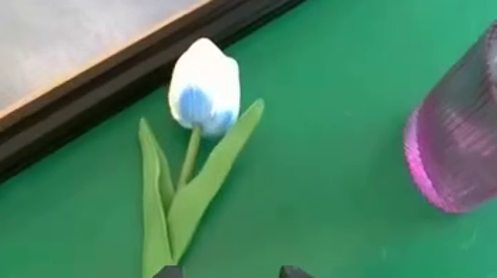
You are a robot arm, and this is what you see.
Input: Tell me if the white bud at (205, 88) would slide into a 2cm opening without touching the sides.
Output: Nope
Input: Compute the depth of the white bud at (205, 88) in camera coordinates.
Output: Looks like 21.5cm.
